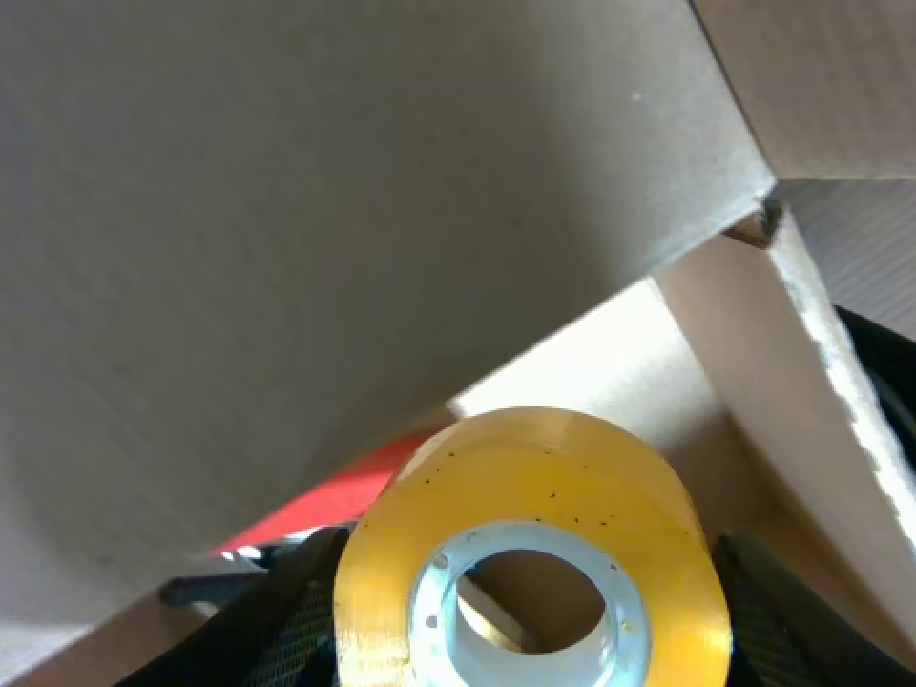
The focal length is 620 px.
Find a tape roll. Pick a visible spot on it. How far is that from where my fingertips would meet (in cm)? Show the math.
Where the fingertips would meet: at (519, 563), depth ≈ 9.5 cm
Tape roll: at (531, 479), depth ≈ 7.6 cm
Forward = object depth - fingertip depth = 7.6 - 9.5 = -1.9 cm
Right of the fingertips ≈ 0.2 cm
Down from the fingertips ≈ -1.7 cm
Straight-line distance = √(forward² + right² + down²) = √((-1.9)² + 0.2² + (-1.7)²) = 2.6 cm
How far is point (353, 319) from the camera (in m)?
0.077
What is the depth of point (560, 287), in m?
0.078
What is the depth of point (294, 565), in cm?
7.9
